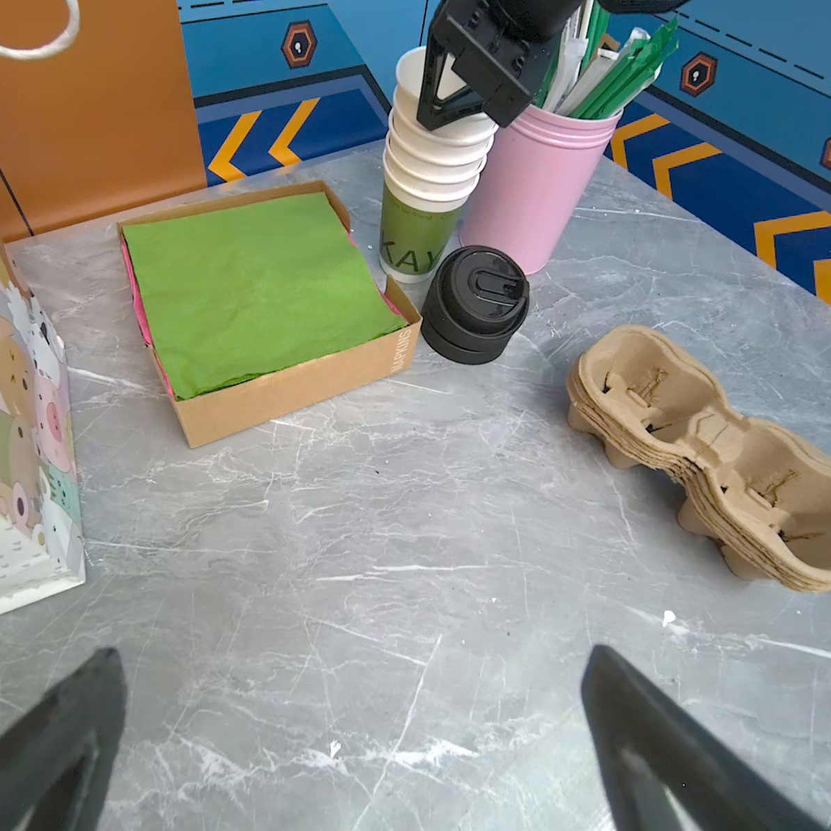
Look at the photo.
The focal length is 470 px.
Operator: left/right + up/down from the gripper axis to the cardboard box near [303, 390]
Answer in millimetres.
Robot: Move the gripper 44 millimetres to the left and 70 millimetres down.
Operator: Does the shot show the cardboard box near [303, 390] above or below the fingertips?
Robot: In the shot, the cardboard box near [303, 390] is above the fingertips.
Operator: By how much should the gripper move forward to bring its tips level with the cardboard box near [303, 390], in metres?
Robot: 0.278 metres more.
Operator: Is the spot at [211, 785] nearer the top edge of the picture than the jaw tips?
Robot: No.
